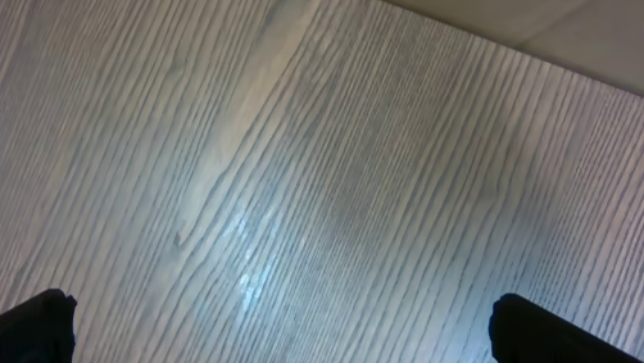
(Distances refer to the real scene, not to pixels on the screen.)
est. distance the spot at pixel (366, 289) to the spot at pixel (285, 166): 12.2 cm
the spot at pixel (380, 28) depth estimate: 35.2 cm
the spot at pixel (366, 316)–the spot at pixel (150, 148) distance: 23.1 cm
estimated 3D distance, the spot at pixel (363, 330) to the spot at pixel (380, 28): 25.2 cm
